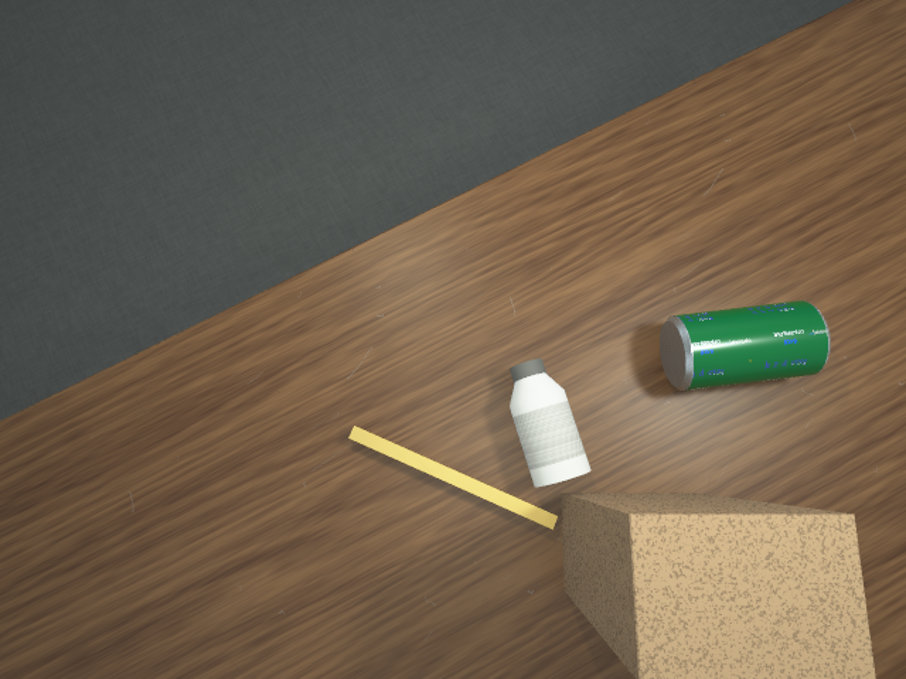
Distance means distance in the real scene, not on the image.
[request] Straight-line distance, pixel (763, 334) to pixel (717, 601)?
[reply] 25.9 centimeters
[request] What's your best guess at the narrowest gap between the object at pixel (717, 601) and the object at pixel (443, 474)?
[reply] 0.6 centimeters
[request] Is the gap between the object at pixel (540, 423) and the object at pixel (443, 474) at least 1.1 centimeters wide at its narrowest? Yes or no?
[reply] yes
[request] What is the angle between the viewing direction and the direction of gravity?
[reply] 12 deg
